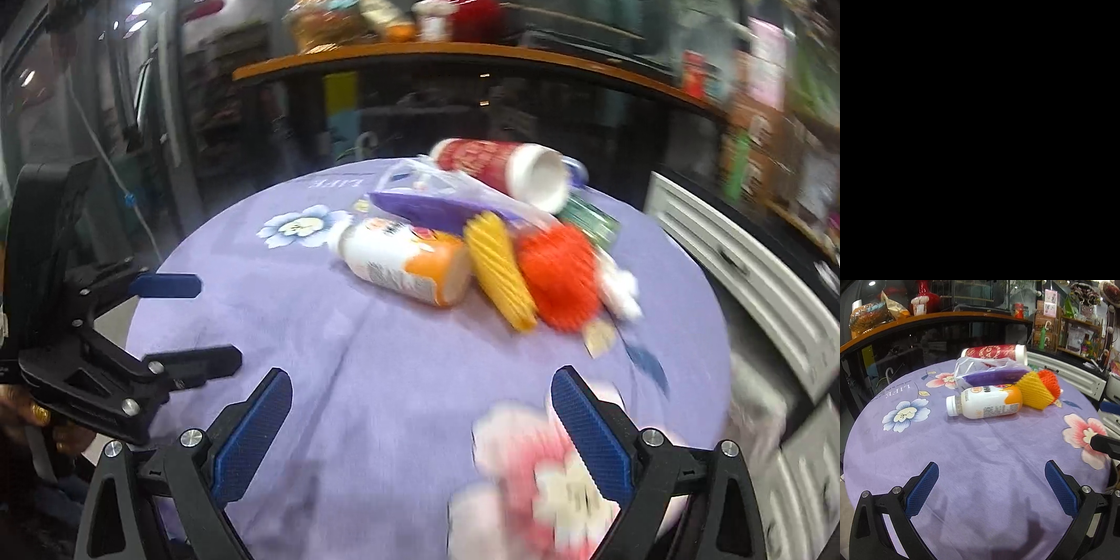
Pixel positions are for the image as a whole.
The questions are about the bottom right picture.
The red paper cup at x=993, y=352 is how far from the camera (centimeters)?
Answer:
28.6 centimeters.
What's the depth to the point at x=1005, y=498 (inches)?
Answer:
5.6 inches.
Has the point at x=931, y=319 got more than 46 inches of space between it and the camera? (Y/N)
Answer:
N.
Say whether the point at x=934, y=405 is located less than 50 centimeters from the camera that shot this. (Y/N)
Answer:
Y.
